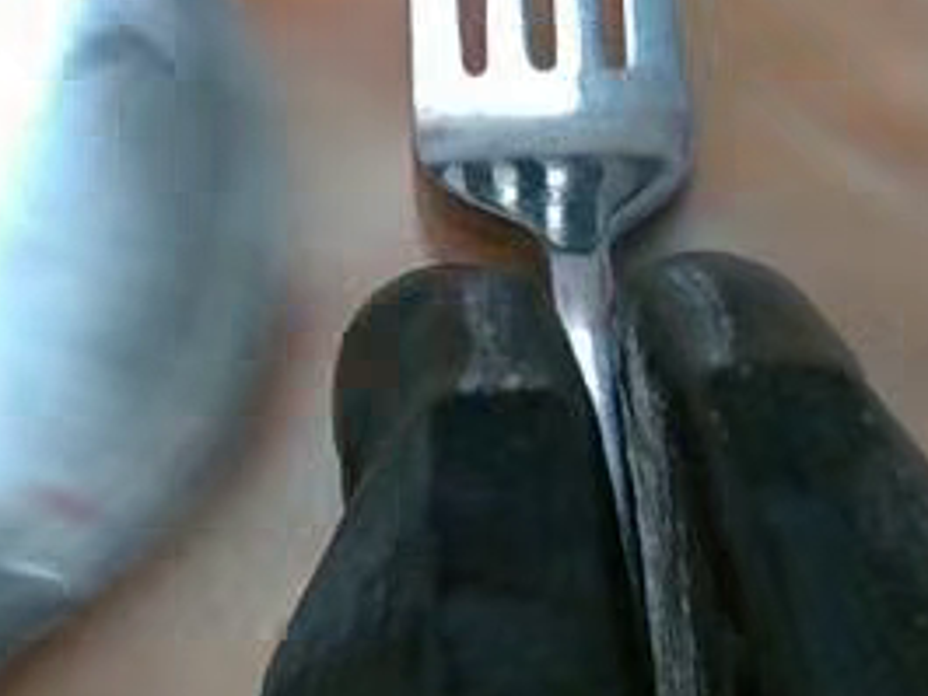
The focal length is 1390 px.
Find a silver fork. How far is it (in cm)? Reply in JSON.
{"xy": [576, 148], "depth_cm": 12.6}
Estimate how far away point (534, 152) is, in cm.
12.5
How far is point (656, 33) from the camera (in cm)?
13.0
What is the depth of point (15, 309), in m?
0.097
